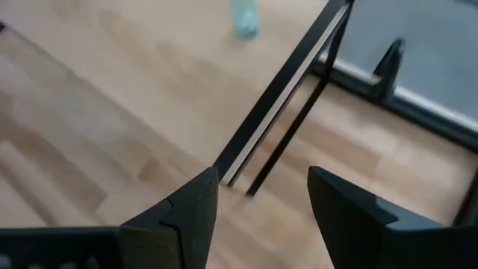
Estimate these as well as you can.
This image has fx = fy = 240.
Work out how far the bottle at 251,19 is from the camera's viewpoint. Report lengths in inches.
8.3 inches
In the image from the wrist camera, what shift lines the gripper up on the bottle at 251,19 in inches?
left by 0.2 inches; up by 3.0 inches
